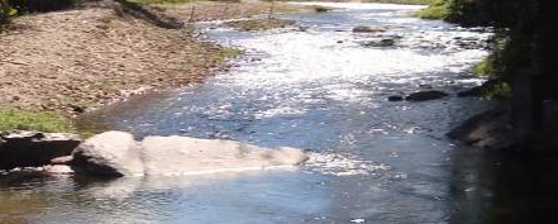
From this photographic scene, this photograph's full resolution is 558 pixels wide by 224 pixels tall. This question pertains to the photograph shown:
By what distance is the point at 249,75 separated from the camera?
30.5 metres

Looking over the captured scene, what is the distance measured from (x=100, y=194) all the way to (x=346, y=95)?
1162 centimetres

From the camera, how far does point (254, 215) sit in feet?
47.8

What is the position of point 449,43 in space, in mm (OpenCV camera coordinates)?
(6293, -2546, 38509)

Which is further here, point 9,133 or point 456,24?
point 456,24

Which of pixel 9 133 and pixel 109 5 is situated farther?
pixel 109 5

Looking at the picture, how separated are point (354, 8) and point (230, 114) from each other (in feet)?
120

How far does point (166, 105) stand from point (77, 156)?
25.8ft

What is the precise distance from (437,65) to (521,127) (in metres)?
12.9

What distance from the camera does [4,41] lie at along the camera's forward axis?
29987 millimetres

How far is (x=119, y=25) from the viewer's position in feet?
127

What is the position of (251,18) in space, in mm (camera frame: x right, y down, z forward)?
(-1427, -4768, 51542)

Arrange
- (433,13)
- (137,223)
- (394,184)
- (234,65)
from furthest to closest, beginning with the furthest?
1. (433,13)
2. (234,65)
3. (394,184)
4. (137,223)

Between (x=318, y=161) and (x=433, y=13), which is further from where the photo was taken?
(x=433, y=13)

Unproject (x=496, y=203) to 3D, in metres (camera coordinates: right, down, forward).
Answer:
(3.21, 1.35, 15.54)

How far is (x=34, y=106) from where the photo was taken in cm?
2336

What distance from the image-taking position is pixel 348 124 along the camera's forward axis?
2208cm

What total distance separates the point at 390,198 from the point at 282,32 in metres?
28.9

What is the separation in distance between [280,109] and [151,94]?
15.3 ft

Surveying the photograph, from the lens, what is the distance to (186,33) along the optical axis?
43.3 m

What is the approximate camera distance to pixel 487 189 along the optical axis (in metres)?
16.4

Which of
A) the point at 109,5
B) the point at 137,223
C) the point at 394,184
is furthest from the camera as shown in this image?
the point at 109,5

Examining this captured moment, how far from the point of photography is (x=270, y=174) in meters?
17.4
